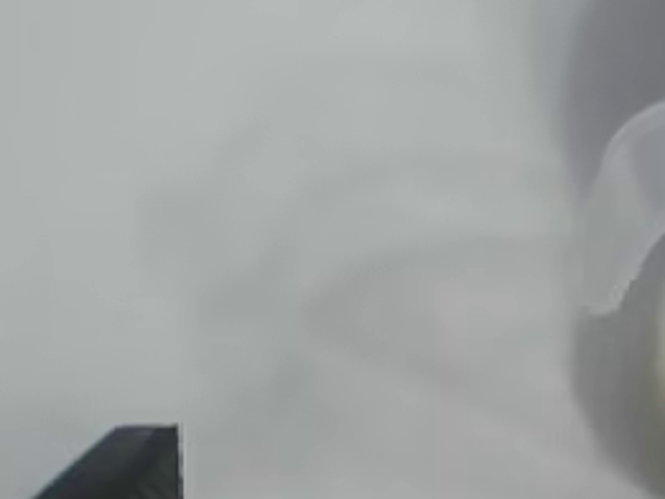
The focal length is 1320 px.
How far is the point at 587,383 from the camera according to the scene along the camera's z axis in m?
0.22

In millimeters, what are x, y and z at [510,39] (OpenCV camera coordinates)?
(37, -44, 274)

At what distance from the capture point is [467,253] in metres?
0.24

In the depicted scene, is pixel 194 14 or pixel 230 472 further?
pixel 194 14

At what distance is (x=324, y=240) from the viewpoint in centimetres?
23.8

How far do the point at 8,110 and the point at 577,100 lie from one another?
0.361 ft

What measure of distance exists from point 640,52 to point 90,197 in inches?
4.64

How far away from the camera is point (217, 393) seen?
0.22 metres

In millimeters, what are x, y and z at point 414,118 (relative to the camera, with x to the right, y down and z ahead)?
(16, -26, 258)

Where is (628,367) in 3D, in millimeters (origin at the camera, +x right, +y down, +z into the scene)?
(51, 21, 226)

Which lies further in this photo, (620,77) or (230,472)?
(620,77)

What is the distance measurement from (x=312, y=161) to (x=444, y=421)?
0.195 ft

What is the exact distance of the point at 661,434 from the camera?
0.22 metres

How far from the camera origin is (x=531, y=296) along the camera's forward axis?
234 mm

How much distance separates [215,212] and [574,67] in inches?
3.28

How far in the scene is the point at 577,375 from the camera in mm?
224

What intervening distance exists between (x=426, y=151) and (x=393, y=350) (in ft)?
0.15

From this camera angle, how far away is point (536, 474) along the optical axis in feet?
0.70

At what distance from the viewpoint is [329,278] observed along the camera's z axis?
0.766 ft

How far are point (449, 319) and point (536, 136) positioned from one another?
0.05m
